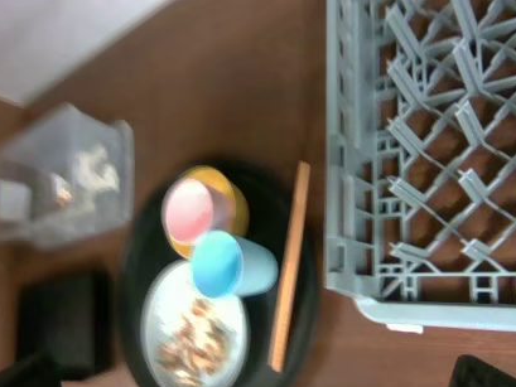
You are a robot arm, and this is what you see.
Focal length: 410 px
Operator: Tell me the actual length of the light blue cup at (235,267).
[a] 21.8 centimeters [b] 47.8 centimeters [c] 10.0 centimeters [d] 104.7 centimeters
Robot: c
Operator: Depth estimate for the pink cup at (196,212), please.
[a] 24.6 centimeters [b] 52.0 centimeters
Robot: b
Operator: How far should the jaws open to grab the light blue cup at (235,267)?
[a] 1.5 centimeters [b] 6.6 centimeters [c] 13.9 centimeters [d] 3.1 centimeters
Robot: b
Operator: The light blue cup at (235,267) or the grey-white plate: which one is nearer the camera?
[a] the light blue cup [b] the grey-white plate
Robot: a
